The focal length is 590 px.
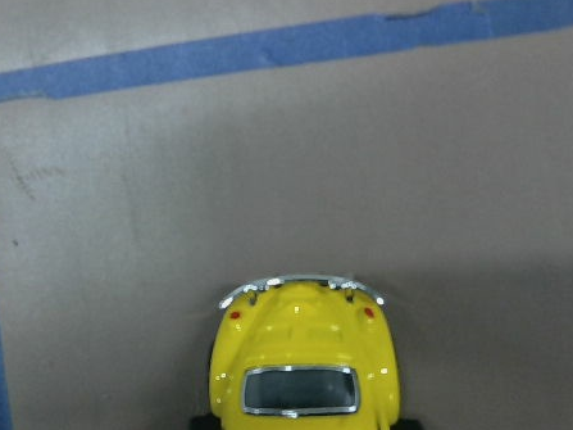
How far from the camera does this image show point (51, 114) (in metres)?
0.166

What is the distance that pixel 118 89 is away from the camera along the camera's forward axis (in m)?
0.164

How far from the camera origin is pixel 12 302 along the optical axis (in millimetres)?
168

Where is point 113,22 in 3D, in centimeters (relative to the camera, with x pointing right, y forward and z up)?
(-4.8, 16.3, 5.3)

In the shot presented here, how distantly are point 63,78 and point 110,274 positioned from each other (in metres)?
0.056

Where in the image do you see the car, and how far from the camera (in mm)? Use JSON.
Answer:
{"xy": [304, 404], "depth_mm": 134}

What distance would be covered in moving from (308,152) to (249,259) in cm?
3.3

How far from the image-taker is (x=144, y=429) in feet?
0.540

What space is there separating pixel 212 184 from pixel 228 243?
1.7 cm

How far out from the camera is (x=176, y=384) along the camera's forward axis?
16.3 cm

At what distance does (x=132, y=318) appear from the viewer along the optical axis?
16.5cm

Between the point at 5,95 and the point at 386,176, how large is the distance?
0.358ft

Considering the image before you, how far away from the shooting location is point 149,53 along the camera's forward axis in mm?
162

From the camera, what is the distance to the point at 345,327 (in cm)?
14.3

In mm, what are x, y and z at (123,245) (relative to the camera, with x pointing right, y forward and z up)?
(-46, 164, -9)
